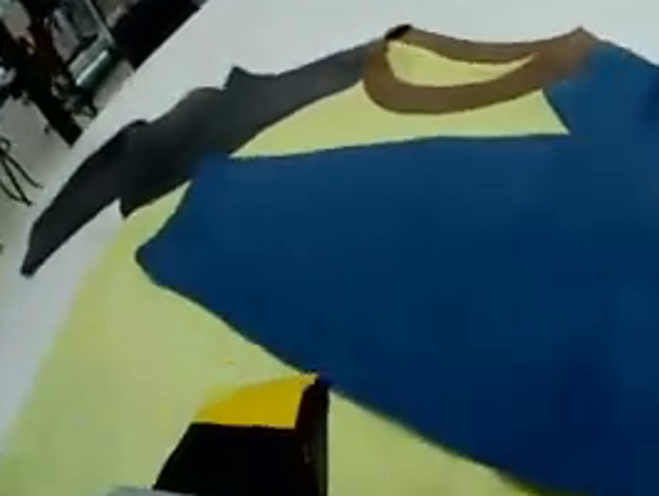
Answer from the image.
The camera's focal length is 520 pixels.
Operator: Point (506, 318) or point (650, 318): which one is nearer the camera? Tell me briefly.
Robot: It's point (650, 318).
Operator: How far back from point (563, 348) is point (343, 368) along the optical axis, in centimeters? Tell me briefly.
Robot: About 4.4 cm further away.
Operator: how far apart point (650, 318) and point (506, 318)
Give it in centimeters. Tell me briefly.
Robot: It comes to 4.6 cm.
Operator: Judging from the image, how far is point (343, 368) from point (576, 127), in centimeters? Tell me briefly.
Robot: They're about 13.3 cm apart.
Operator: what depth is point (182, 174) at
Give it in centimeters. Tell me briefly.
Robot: That's 34.7 cm.
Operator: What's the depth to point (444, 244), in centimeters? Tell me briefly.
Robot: 19.3 cm or so.
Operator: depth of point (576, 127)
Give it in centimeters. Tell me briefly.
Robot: Around 19.0 cm.
